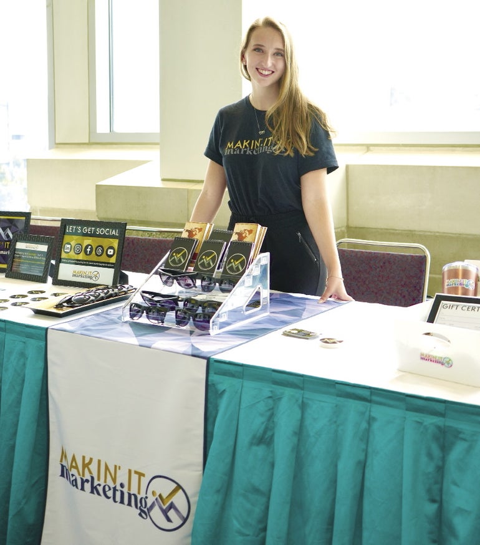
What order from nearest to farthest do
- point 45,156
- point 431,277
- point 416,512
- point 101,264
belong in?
point 416,512, point 101,264, point 431,277, point 45,156

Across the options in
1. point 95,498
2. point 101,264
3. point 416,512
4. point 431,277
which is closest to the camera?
point 416,512

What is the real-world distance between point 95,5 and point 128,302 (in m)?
3.36

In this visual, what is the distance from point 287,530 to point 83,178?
3.43m

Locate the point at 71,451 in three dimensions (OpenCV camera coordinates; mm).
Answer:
(-388, 413, 1540)

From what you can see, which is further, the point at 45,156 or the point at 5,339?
the point at 45,156

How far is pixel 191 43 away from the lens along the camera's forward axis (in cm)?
339

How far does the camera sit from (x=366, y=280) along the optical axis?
2.44 m

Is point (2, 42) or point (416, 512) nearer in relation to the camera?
point (416, 512)

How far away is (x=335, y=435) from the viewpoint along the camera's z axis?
49.1 inches

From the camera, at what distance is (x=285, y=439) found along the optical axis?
1269 mm

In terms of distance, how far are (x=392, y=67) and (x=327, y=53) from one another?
14.4 inches

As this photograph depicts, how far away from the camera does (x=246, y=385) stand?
1328mm

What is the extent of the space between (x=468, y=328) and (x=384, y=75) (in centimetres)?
274

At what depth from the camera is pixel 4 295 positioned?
77.6 inches

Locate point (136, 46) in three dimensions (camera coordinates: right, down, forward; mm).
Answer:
(-691, -1503, 4449)

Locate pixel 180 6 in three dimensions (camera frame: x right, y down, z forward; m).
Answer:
(-0.30, -1.34, 3.38)

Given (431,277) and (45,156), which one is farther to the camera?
(45,156)

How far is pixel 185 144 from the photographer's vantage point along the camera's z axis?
3.55m

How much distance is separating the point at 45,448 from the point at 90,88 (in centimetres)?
344

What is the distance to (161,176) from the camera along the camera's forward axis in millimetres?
3701

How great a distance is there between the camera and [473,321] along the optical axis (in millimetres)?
1295

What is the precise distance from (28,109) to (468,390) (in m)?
4.32
